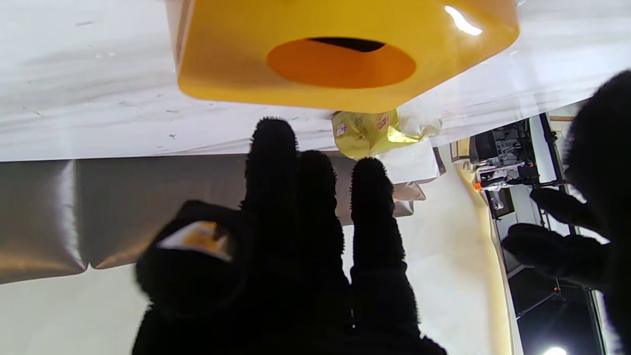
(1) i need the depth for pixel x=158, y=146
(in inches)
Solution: 17.8
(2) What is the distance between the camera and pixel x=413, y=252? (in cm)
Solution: 83.2
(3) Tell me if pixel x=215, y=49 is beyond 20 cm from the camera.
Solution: no
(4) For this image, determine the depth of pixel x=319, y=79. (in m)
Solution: 0.165
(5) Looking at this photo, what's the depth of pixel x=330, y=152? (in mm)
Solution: 727
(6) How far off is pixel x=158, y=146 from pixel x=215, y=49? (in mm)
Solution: 397
